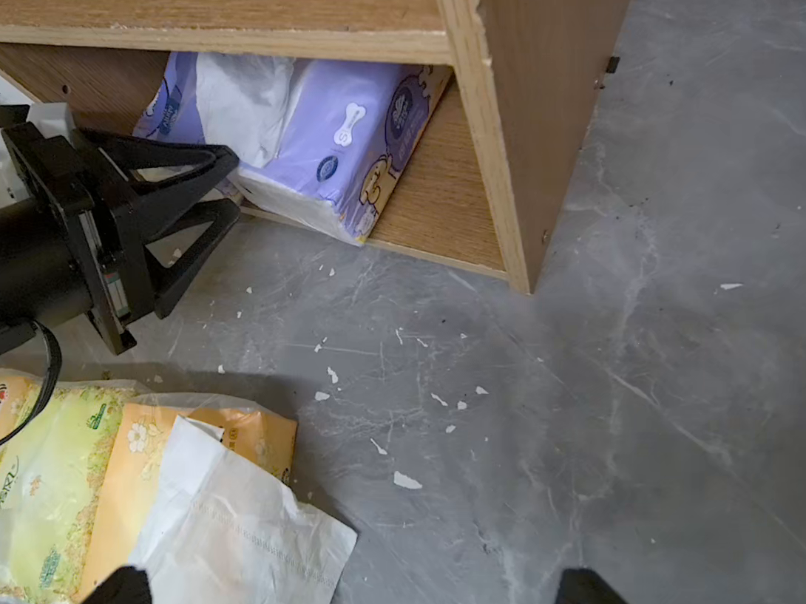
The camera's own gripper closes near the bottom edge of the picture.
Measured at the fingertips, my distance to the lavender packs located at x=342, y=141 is 215 millimetres.
